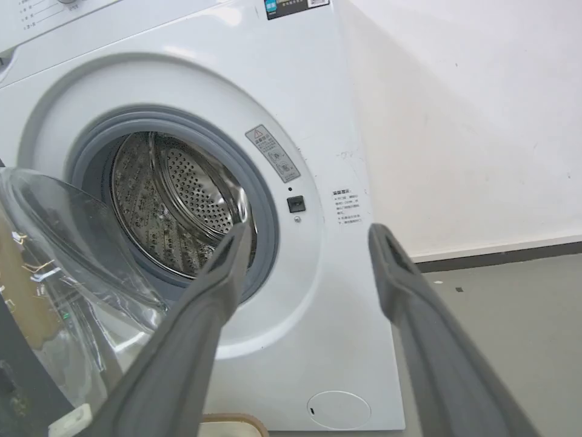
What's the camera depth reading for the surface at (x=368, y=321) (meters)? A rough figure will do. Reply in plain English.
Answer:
0.44 meters, roughly.
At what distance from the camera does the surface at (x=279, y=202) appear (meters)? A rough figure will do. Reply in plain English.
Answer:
It's 0.41 meters away.
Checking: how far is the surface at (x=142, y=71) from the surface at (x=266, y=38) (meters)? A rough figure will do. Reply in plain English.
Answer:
Looks like 0.17 meters.
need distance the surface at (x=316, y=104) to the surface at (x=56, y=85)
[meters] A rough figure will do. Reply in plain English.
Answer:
Best guess: 0.35 meters.
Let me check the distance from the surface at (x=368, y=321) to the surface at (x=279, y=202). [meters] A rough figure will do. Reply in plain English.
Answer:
Estimated: 0.22 meters.
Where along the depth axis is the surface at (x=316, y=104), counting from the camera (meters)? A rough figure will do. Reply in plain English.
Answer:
Depth: 0.33 meters.
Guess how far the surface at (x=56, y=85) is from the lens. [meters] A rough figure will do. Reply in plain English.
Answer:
It's roughly 0.39 meters from the lens.
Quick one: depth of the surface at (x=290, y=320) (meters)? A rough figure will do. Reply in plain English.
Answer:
The camera is 0.48 meters from the surface at (x=290, y=320).
